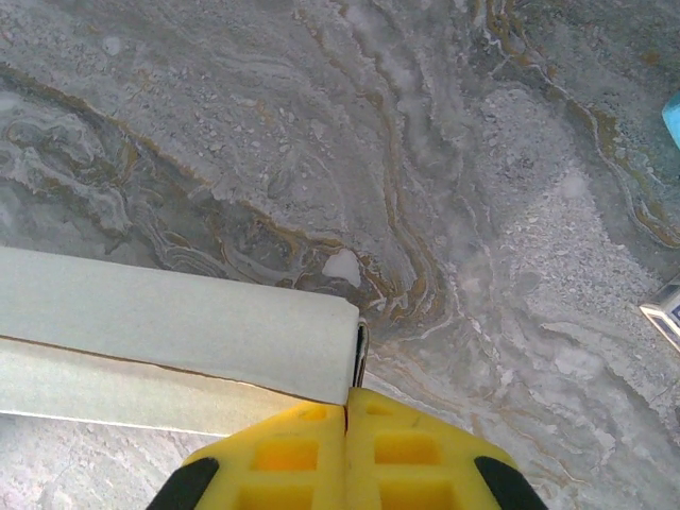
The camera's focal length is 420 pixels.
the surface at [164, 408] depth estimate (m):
0.096
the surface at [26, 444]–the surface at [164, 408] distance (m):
0.219
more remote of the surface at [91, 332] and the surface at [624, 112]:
surface at [624, 112]
